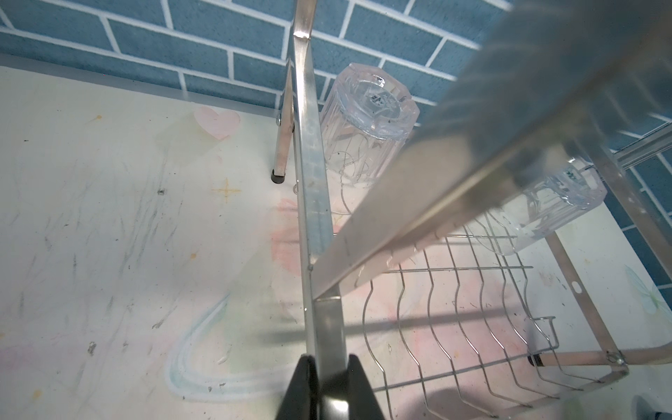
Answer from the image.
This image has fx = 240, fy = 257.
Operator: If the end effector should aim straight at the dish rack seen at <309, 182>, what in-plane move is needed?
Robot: 0.6 cm left, 6.0 cm up
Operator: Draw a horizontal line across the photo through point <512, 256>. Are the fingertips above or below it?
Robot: below
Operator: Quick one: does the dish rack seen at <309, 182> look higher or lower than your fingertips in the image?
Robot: higher
